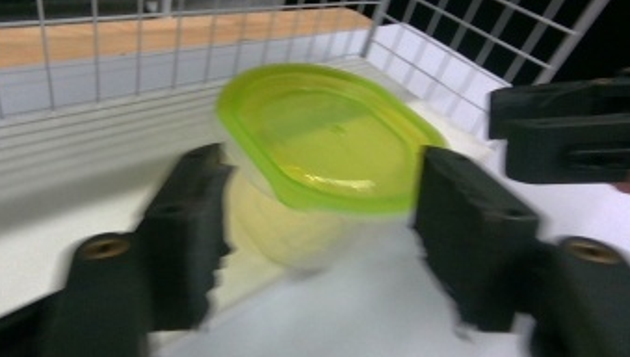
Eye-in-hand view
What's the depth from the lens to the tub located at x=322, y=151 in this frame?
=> 175 mm
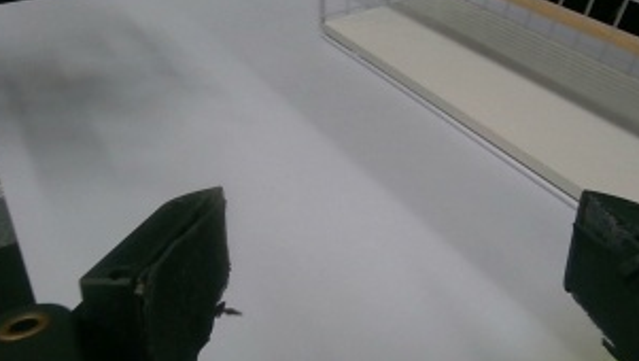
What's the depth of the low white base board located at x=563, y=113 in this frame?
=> 316 mm
